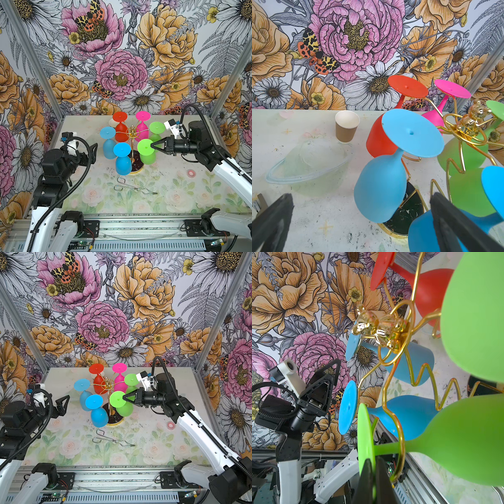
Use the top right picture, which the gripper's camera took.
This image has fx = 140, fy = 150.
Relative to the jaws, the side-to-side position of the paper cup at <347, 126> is 2 in to the left.
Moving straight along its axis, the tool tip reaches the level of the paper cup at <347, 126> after 14 in.
